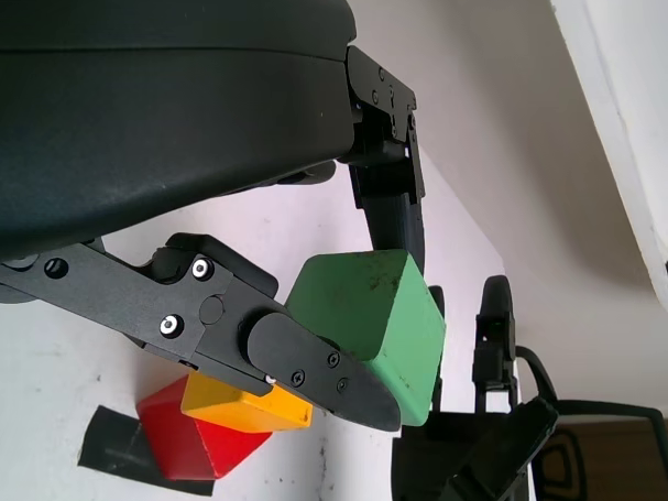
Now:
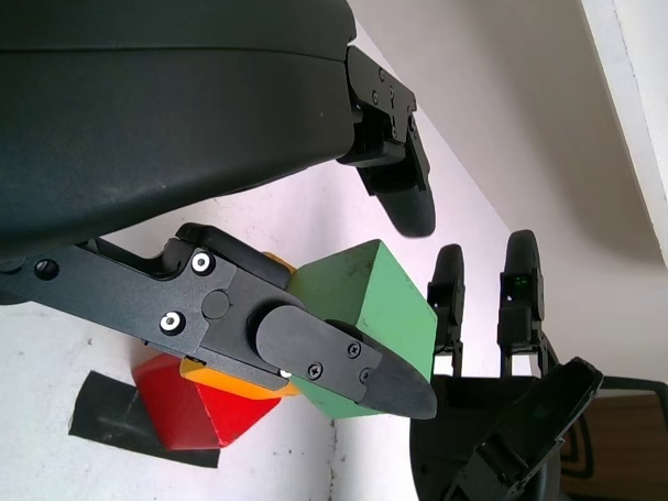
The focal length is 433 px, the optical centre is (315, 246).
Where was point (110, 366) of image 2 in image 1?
[116, 401]
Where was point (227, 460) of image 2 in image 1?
[221, 489]
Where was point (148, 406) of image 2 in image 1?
[149, 438]
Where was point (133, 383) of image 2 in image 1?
[137, 417]
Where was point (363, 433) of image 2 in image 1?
[351, 464]
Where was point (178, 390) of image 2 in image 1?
[178, 424]
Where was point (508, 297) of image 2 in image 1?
[484, 338]
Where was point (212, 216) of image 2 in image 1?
hidden
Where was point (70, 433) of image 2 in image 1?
[79, 464]
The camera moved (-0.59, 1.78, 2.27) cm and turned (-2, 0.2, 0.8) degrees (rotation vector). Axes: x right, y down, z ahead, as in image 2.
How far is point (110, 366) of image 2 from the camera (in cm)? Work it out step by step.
In image 1: (116, 401)
Lens distortion: small
Corrected for the turn = (116, 401) rotated by (2, -0.2, -0.8) degrees = (119, 387)
Shift in y = 387 - 366 = 21 px
Pixels from centre = 387 - 246 = 141 px
Depth = (focal length * move down - pixels from centre * move ahead) / shift = (433 * 1.78 - 141 * 2.27) / 21 = (770.74 - 320.07) / 21 = 450.67 / 21 = 21.5 cm
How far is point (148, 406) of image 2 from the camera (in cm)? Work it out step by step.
In image 1: (149, 438)
Lens distortion: small
Corrected for the turn = (149, 438) rotated by (2, -0.2, -0.8) degrees = (152, 423)
Shift in y = 423 - 406 = 17 px
Pixels from centre = 423 - 246 = 177 px
Depth = (focal length * move down - pixels from centre * move ahead) / shift = (433 * 1.78 - 177 * 2.27) / 17 = (770.74 - 401.79) / 17 = 368.95 / 17 = 21.7 cm
